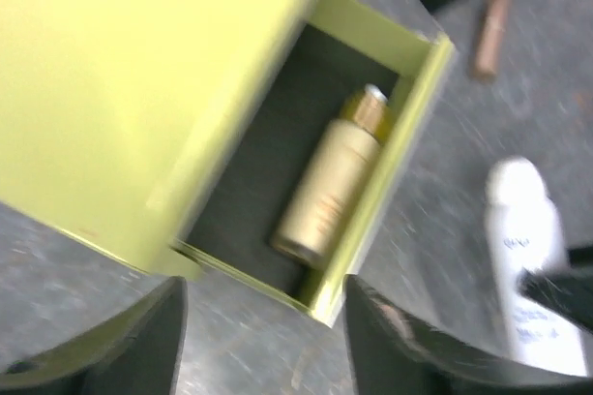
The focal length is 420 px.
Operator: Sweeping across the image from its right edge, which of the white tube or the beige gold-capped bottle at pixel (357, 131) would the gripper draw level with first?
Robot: The white tube.
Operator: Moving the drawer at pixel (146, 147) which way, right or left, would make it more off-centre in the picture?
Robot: Left.
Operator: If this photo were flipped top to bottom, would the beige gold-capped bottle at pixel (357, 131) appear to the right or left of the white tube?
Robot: Left.
